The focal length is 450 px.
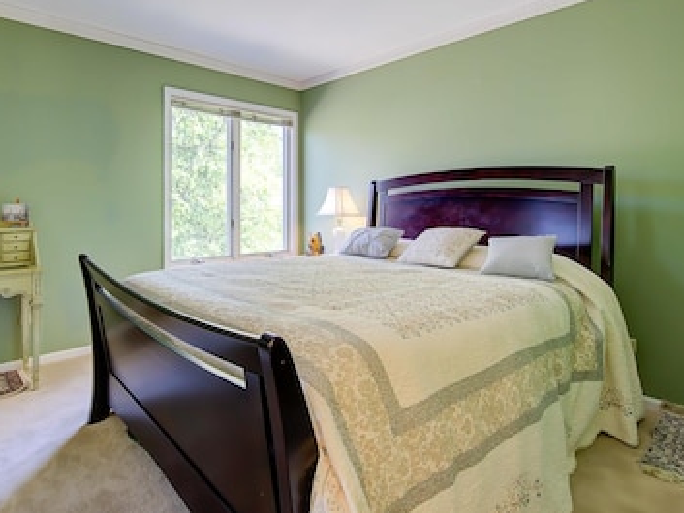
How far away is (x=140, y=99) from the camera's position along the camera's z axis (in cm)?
381

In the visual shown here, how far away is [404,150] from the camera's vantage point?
4.27m

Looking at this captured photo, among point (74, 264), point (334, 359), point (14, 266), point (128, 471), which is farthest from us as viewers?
point (74, 264)

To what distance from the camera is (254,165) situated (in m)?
4.83

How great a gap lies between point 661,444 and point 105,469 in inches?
111

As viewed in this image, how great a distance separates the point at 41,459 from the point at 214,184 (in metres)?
2.98

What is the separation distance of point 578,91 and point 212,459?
3.26 meters

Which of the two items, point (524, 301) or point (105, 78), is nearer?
point (524, 301)

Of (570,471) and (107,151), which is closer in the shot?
(570,471)

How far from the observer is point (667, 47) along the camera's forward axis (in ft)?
9.64

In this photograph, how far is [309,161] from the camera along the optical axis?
513 cm

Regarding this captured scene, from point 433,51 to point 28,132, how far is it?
335 centimetres

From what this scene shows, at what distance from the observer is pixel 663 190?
2969mm

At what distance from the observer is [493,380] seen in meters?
1.70

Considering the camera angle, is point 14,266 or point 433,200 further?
point 433,200

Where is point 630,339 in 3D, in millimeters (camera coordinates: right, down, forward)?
(1694, 501, 2892)

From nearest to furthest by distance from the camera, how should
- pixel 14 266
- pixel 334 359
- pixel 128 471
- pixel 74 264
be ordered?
pixel 334 359 → pixel 128 471 → pixel 14 266 → pixel 74 264

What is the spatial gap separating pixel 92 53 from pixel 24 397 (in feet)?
8.82

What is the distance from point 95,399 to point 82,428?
0.17 m

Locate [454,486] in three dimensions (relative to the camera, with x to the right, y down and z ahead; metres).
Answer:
(0.33, 0.71, 1.42)

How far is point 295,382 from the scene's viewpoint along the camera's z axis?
1.05 meters

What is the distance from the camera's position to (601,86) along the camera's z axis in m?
3.19

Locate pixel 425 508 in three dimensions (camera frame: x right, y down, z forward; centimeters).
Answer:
(22, 71, 130)
